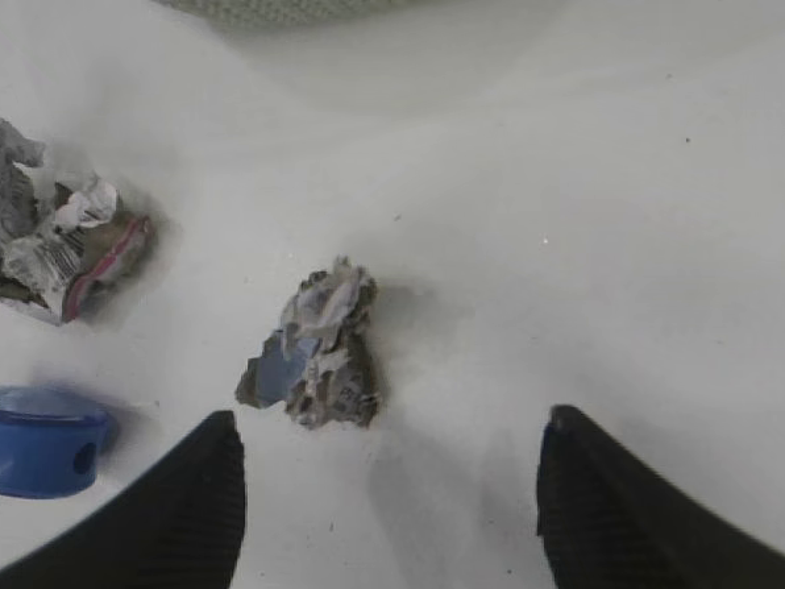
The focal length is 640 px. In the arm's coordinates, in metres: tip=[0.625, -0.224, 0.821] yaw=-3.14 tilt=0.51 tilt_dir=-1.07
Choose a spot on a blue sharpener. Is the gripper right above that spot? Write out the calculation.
Blue sharpener: at (29, 440)
Spot straight below the gripper: (424, 397)
Offset right in the picture ~ -0.085 m
Offset up in the picture ~ -0.008 m
Picture right, in the arm's axes = (cos(yaw), sin(yaw)) = (cos(-3.14), sin(-3.14)) = (-1.000, -0.002)
Picture up, in the arm's axes = (-sin(yaw), cos(yaw)) = (0.002, -1.000)
Move = offset right * picture right + offset up * picture up = -0.085 * (-1.000, -0.002) + (-0.008) * (0.002, -1.000) = (0.085, 0.008) m
New position = tip + move = (0.625, -0.224) + (0.085, 0.008) = (0.710, -0.216) m
Length of the move = sqrt(0.085**2 + 0.008**2) = 0.085 m
Lined up (within 0.02 m)? 0.085 >= 0.02, so no
